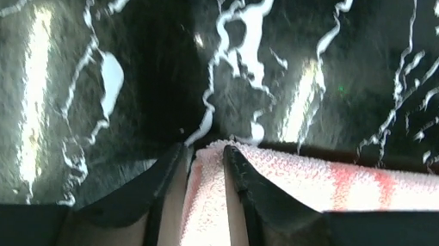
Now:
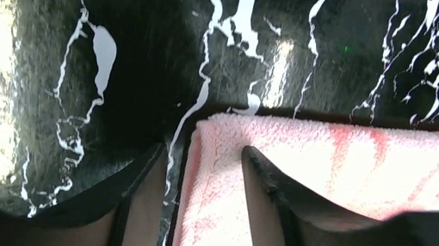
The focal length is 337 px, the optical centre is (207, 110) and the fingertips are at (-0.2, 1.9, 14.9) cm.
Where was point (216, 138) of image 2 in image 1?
[216, 166]
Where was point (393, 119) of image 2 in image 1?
[405, 156]
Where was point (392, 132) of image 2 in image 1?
[400, 176]
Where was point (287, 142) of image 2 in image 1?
[283, 177]
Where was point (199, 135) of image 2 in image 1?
[199, 164]
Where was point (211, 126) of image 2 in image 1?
[212, 155]
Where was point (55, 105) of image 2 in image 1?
[62, 124]
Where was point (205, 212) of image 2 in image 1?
[202, 238]
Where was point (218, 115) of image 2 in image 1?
[220, 143]
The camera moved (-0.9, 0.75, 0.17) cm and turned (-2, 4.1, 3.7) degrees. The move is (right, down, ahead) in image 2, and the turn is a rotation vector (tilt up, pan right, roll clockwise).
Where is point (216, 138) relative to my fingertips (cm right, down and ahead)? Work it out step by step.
Match in image 1: (216, 166)
Lens distortion: small
With the camera's turn undone = (216, 166) rotated by (2, -4.1, -3.7) degrees = (195, 154)
Parallax in x = 195 - 216 = -21 px
Pixels from centre = 195 - 207 = -12 px
Depth = (focal length · move right - pixels from centre · move ahead) / parallax = (337 · (-0.9) - (-12) · 0.17) / (-21) = (-303.3 - (-2.04)) / (-21) = -301.26 / (-21) = 14.3 cm
Right of the camera = (x - centre x) · depth / focal length = (216 - 207) · 14.3 / 337 = 0.4 cm
Down from the camera = (y - centre y) · depth / focal length = (138 - 110) · 14.3 / 337 = 1.2 cm
Offset = (right, down, depth) - fingertips = (0.4, 1.2, 14.3) - (-0.2, 1.9, 14.9) = (0.6, -0.7, -0.6) cm
Between the fingers? yes
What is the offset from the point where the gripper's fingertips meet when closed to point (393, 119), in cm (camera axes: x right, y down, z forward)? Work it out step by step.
Match in image 1: (405, 156)
Lens distortion: small
With the camera's turn undone = (405, 156) rotated by (2, -4.1, -3.7) degrees = (375, 131)
Parallax in x = 375 - 393 = -18 px
Pixels from centre = 375 - 207 = 168 px
Depth = (focal length · move right - pixels from centre · move ahead) / parallax = (337 · (-0.9) - 168 · 0.17) / (-18) = (-303.3 - 28.56) / (-18) = -331.86 / (-18) = 18.4 cm
Right of the camera = (x - centre x) · depth / focal length = (393 - 207) · 18.4 / 337 = 10.2 cm
Down from the camera = (y - centre y) · depth / focal length = (119 - 110) · 18.4 / 337 = 0.5 cm
Offset = (right, down, depth) - fingertips = (10.2, 0.5, 18.4) - (-0.2, 1.9, 14.9) = (10.4, -1.4, 3.5) cm
Between the fingers? no
